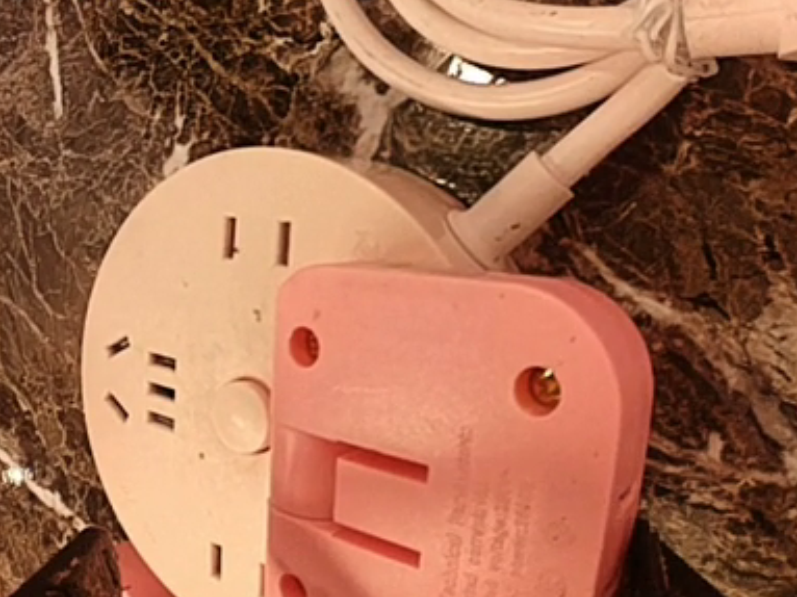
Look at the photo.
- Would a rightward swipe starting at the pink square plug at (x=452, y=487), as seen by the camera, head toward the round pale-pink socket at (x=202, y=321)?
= no
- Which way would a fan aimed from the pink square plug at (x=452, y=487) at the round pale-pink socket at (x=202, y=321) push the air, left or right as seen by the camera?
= left
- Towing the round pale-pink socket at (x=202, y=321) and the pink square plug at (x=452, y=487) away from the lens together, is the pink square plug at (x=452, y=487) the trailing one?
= yes
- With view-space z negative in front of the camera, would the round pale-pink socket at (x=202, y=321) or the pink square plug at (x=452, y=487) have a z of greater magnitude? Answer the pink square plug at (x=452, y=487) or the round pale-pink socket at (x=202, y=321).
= the round pale-pink socket
